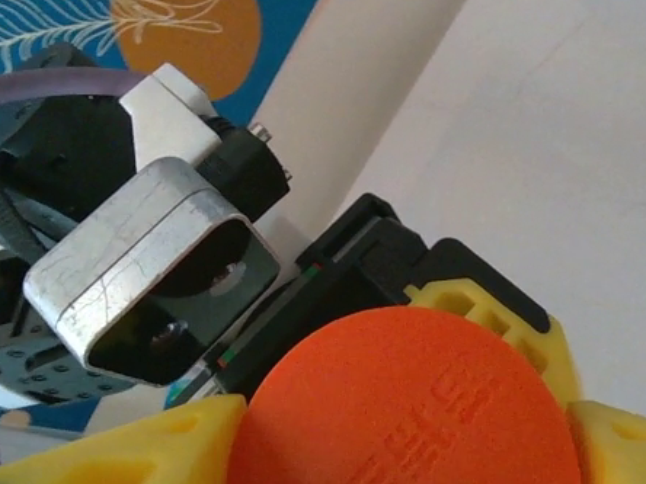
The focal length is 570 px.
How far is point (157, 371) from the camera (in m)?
0.13
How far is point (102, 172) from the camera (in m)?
0.19
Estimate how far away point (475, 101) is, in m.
0.57
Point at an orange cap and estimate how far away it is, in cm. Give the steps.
Position in the image: (405, 444)
Edges: (236, 438), (571, 438)
Size in the image = 571 − 236 = 335 px
Actual size ≈ 4.6 cm
Distance from the camera = focal length × actual size ÷ size in the image = 570 × 4.6 ÷ 335 = 7.8 cm
